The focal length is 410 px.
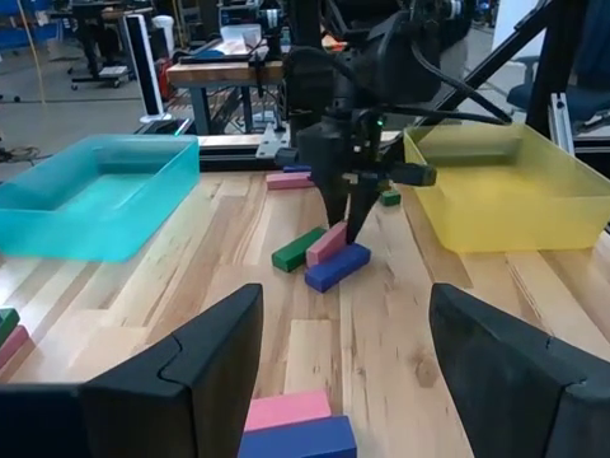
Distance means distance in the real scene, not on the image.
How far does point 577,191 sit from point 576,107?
6.860ft

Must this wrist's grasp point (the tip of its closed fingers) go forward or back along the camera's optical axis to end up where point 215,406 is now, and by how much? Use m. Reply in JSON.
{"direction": "back", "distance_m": 0.040}

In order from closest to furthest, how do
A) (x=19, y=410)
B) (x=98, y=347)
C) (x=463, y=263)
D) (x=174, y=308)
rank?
(x=19, y=410) < (x=98, y=347) < (x=174, y=308) < (x=463, y=263)

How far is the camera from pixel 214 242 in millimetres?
495

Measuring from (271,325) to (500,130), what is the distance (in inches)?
18.97

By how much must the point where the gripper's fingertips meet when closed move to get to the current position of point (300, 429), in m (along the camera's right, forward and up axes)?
(-0.015, 0.155, -0.109)

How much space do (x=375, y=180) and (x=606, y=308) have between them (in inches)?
9.54

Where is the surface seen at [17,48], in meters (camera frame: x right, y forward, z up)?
(-3.553, 5.130, 2.222)

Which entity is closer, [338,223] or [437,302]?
[437,302]

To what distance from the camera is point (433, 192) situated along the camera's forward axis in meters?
0.47

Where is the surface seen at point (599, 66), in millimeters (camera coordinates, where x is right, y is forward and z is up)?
(1609, 2198, 887)

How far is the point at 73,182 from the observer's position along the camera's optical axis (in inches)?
24.31

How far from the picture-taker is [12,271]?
460 mm

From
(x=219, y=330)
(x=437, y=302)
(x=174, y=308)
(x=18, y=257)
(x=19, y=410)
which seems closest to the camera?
(x=19, y=410)

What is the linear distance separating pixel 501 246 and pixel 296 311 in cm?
23.6

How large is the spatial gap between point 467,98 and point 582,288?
335 millimetres

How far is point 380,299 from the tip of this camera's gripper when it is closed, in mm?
292

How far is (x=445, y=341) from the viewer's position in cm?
9.6

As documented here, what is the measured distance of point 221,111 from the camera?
2021 mm

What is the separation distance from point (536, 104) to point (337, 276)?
43.7cm

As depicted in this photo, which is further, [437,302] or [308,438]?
[308,438]

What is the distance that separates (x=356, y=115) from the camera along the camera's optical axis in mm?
390

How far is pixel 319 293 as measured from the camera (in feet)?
1.33

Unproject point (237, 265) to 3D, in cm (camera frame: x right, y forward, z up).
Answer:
(-7.4, 45.1, -3.9)

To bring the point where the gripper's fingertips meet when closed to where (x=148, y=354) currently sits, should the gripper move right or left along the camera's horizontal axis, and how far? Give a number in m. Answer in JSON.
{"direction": "left", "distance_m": 0.038}

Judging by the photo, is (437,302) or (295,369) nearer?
(437,302)

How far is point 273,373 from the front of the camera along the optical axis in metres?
0.32
